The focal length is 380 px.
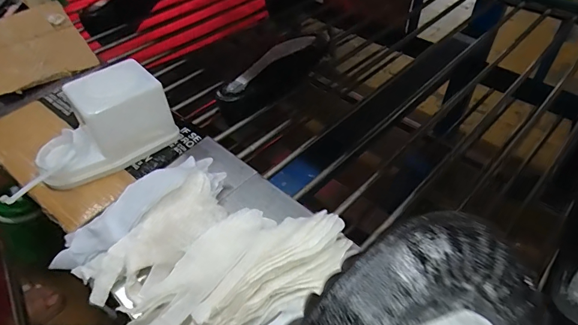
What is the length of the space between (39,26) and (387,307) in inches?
34.50

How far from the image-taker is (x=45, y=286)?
4.149 feet

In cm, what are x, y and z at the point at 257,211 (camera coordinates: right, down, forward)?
(-4.0, 6.2, 48.0)

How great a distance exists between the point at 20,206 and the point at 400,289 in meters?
1.227

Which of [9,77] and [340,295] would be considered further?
[9,77]

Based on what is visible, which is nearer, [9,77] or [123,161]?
[123,161]

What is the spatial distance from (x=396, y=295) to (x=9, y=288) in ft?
2.547

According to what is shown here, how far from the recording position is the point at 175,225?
0.472 metres

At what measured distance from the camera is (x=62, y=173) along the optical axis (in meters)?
0.522

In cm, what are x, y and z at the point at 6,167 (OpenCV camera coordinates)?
(-44.1, 0.8, 59.7)

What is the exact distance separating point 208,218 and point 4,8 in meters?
0.654

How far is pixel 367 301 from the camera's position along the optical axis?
131 millimetres

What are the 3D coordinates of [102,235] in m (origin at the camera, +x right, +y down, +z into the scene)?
(-0.221, 0.087, 0.452)

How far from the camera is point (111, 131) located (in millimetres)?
526

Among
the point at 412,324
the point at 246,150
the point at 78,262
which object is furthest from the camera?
the point at 246,150

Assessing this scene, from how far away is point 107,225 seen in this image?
0.457m

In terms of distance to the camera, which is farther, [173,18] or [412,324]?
[173,18]

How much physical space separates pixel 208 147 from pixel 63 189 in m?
0.208

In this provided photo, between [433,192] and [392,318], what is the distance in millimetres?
958

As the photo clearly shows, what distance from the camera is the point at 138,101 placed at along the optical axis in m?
0.528

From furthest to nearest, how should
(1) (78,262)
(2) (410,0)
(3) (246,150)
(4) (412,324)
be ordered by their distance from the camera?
(2) (410,0) → (3) (246,150) → (1) (78,262) → (4) (412,324)

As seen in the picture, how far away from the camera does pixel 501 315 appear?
132mm

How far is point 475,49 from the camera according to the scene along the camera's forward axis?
3.526 ft
